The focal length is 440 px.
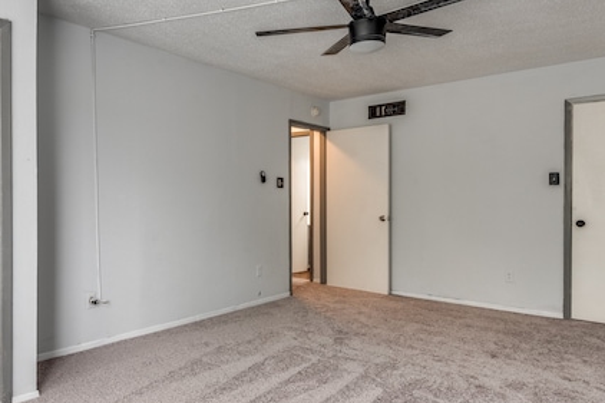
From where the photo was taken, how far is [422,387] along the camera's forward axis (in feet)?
8.66

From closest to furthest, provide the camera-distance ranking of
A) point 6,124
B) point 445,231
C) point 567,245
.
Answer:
point 6,124 < point 567,245 < point 445,231

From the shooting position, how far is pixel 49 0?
308 centimetres

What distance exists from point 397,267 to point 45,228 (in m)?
3.59

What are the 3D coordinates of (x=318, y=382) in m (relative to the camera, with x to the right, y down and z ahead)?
(0.11, 1.14, 2.77)

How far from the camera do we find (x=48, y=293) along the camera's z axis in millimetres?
3361

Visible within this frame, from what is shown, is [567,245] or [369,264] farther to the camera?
[369,264]

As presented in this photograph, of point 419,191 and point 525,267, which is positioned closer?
point 525,267

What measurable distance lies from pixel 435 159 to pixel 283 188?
5.86ft

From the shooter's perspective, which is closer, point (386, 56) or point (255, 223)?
point (386, 56)

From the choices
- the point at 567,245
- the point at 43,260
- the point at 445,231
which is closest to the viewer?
the point at 43,260

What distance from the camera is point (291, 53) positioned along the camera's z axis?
392 centimetres

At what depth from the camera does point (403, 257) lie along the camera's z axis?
5174mm

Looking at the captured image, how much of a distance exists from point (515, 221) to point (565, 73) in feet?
4.94

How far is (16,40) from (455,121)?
3.92 metres

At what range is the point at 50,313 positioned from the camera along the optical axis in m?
3.38

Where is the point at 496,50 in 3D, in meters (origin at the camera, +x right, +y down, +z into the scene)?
(1.71, -1.32, 3.71)

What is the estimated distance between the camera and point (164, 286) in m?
4.05

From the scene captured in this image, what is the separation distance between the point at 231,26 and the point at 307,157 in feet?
11.4

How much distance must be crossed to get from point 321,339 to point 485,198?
2.31m

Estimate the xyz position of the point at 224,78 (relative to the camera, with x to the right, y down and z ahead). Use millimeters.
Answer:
(-768, -1238, 4515)

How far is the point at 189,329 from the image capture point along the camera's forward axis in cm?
400

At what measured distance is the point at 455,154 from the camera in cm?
475
